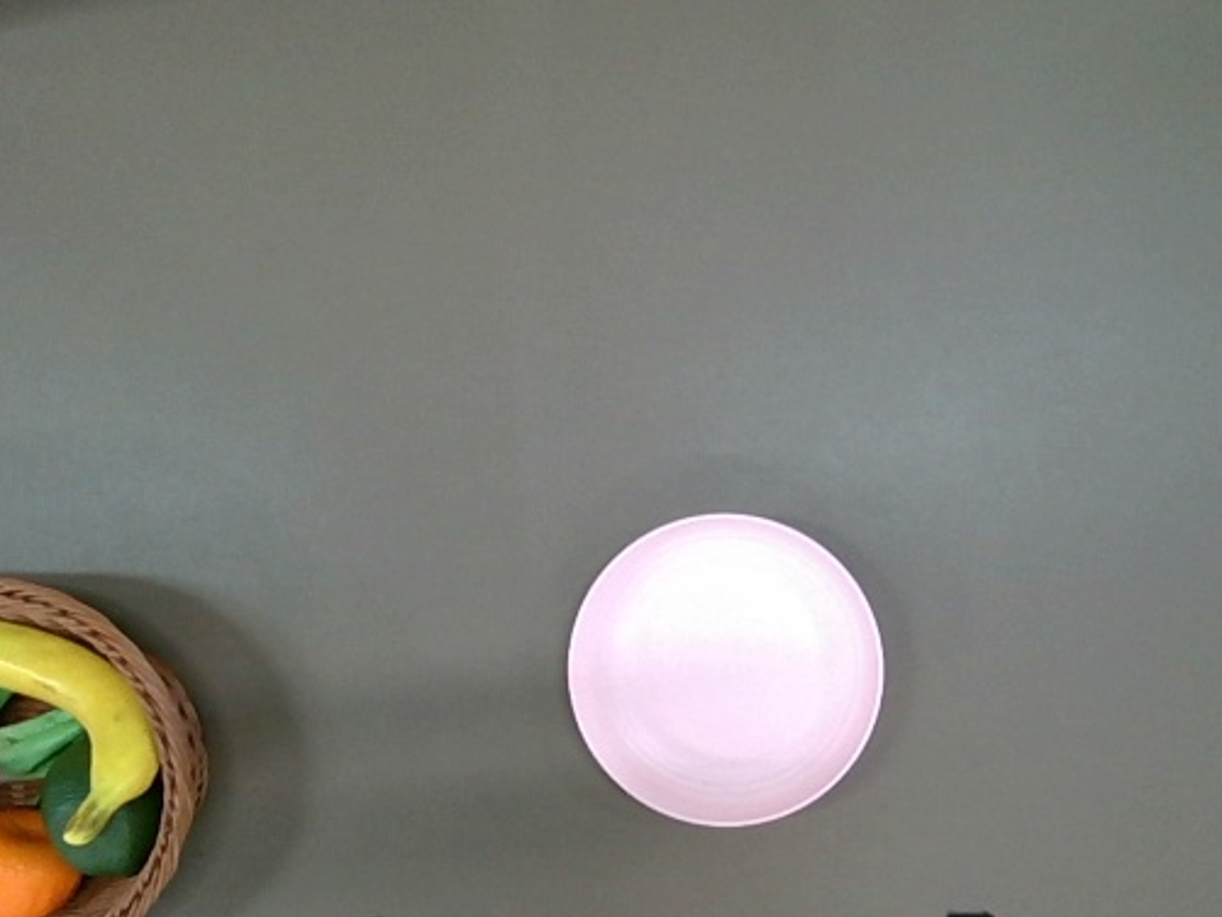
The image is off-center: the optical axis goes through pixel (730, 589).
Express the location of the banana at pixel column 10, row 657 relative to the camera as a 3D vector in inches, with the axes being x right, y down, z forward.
[-17.1, 1.6, 22.2]

